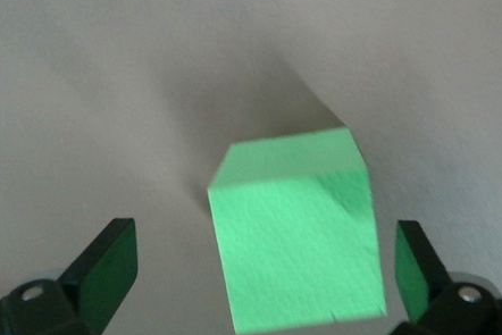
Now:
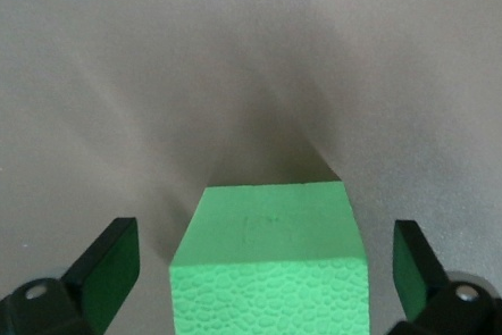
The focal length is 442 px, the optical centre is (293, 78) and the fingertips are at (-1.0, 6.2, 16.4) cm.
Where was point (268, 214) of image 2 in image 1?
[285, 154]
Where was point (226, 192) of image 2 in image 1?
[249, 144]
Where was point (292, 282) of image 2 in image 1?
[309, 196]
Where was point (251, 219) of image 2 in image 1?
[271, 158]
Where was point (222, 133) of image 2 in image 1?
[235, 109]
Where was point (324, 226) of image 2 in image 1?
[333, 156]
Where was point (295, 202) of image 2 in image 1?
[308, 145]
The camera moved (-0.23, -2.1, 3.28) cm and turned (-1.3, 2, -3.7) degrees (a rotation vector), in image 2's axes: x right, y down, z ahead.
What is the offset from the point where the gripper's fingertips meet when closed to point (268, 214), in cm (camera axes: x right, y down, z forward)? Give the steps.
Same point in image 1: (285, 154)
Lens distortion: small
Without the rotation = (285, 154) rotated by (1.3, -2, 3.7) degrees = (265, 143)
Parallax in y = 143 − 214 = -71 px
Pixels from centre = 143 − 78 = 65 px
Depth = (focal length × move down − pixels from centre × move ahead) / parallax = (442 × (-2.1) − 65 × 3.28) / (-71) = (-928.2 − 213.2) / (-71) = -1141.4 / (-71) = 16.1 cm
Right of the camera = (x − centre x) × depth / focal length = (268 − 293) × 16.1 / 442 = -0.9 cm
Down from the camera = (y − centre y) × depth / focal length = (214 − 78) × 16.1 / 442 = 5.0 cm
From the fingertips = (right, down, depth) − fingertips = (-0.9, 5.0, 16.1) − (-1.0, 6.2, 16.4) = (0.1, -1.2, -0.3) cm
Between the fingers? maybe
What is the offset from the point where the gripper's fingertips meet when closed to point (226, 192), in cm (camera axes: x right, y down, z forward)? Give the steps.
Same point in image 1: (249, 144)
Lens distortion: small
Without the rotation = (249, 144) rotated by (1.3, -2, 3.7) degrees = (230, 131)
Parallax in y = 131 − 192 = -61 px
Pixels from centre = 131 − 78 = 53 px
Depth = (focal length × move down − pixels from centre × move ahead) / parallax = (442 × (-2.1) − 53 × 3.28) / (-61) = (-928.2 − 173.84) / (-61) = -1102.04 / (-61) = 18.1 cm
Right of the camera = (x − centre x) × depth / focal length = (226 − 293) × 18.1 / 442 = -2.7 cm
Down from the camera = (y − centre y) × depth / focal length = (192 − 78) × 18.1 / 442 = 4.7 cm
From the fingertips = (right, down, depth) − fingertips = (-2.7, 4.7, 18.1) − (-1.0, 6.2, 16.4) = (-1.7, -1.5, 1.7) cm
Between the fingers? no
